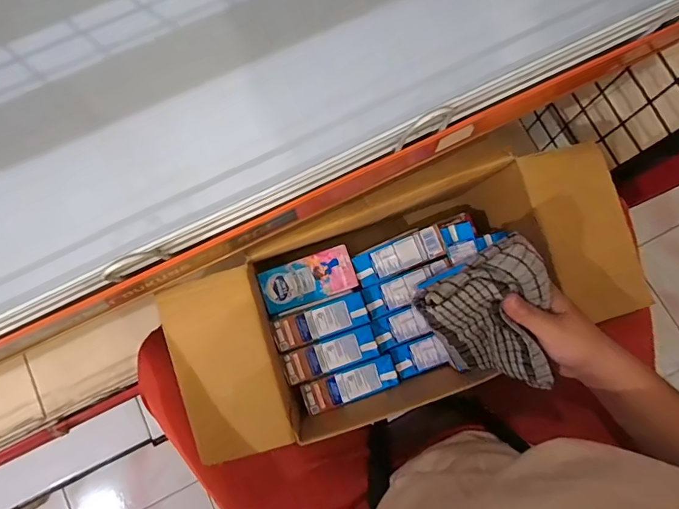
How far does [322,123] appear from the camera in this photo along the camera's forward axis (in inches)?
14.62

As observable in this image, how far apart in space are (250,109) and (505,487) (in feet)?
1.170

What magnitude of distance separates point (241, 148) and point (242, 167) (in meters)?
0.016

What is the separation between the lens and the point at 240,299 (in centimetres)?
43.4

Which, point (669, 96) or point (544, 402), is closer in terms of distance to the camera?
point (544, 402)

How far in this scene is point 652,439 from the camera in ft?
1.232

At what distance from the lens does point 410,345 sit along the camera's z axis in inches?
20.50

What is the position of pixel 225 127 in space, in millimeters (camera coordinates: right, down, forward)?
(-95, -105, 358)

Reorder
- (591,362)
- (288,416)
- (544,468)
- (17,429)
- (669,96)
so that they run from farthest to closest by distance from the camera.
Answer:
(17,429)
(669,96)
(288,416)
(591,362)
(544,468)

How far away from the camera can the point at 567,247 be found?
462mm

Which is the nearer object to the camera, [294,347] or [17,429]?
[294,347]

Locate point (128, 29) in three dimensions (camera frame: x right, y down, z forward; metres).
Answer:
(-0.182, -0.193, 0.366)

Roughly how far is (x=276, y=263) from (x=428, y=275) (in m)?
0.185

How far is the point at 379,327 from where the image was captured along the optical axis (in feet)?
1.707

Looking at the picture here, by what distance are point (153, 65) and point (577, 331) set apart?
1.362 feet

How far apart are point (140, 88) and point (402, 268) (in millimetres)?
329

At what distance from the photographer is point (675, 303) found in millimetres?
1113

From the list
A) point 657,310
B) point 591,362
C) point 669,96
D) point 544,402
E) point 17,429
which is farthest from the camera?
point 657,310

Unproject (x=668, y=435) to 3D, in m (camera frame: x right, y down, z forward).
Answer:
(0.264, 0.146, 0.361)

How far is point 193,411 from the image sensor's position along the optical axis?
0.432 metres

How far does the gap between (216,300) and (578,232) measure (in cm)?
37.8

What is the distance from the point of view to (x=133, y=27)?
0.366 metres

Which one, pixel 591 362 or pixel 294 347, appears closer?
pixel 591 362
